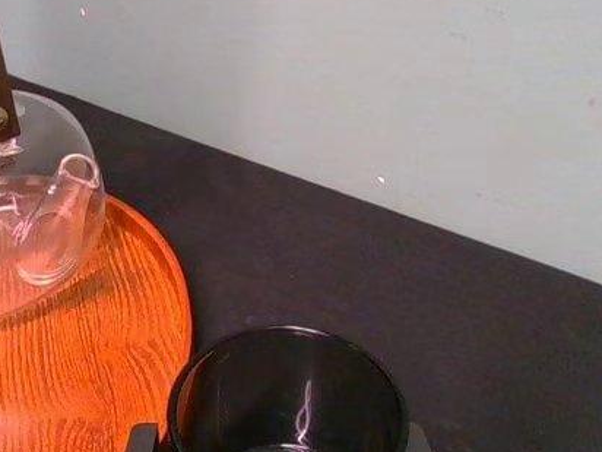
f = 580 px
| point (405, 130) range from camera | 35 centimetres |
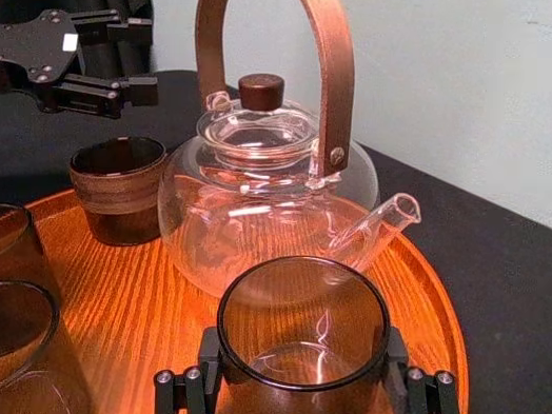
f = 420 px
| point (409, 342) range from camera | 22 centimetres |
